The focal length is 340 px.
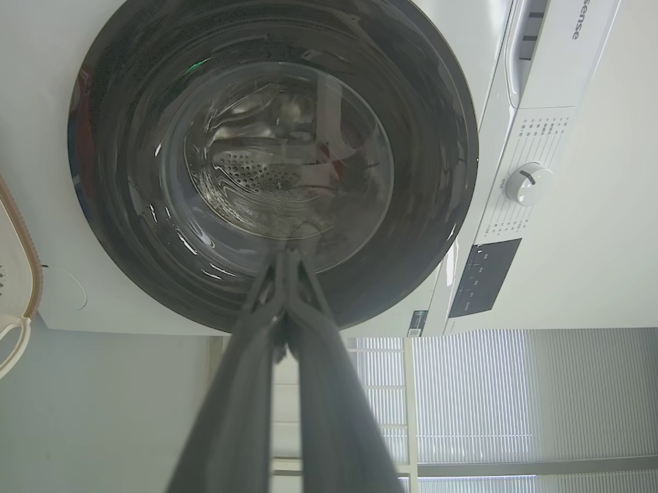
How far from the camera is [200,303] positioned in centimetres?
49.4

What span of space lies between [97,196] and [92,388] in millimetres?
621

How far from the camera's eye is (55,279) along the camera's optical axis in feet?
1.698

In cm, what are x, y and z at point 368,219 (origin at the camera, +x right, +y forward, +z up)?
(5.4, 47.5, 3.8)

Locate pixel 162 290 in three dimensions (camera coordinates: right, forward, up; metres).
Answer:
(-0.247, 0.475, -0.066)

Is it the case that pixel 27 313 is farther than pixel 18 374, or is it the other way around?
pixel 18 374

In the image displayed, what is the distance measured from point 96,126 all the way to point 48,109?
9.0cm

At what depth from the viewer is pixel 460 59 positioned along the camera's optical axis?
362 mm

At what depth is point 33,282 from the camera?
1.379 ft

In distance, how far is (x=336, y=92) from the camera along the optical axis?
39.4cm

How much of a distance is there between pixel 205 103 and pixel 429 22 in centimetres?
26.6

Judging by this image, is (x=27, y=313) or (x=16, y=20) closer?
(x=16, y=20)

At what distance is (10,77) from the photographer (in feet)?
1.131

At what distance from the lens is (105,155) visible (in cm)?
36.6

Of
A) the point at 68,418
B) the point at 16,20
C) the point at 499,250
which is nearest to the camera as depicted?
the point at 16,20

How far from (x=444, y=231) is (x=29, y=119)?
54.5 centimetres

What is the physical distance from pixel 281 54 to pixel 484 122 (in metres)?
0.248

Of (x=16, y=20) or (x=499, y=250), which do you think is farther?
(x=499, y=250)

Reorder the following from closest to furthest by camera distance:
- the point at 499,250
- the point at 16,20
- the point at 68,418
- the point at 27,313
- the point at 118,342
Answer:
the point at 16,20
the point at 27,313
the point at 499,250
the point at 68,418
the point at 118,342

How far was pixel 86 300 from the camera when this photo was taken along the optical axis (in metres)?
0.546

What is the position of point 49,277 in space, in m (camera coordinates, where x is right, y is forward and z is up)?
(-0.471, 0.515, -0.053)

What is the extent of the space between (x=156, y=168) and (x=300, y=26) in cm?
24.6

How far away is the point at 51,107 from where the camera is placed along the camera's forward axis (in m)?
0.367
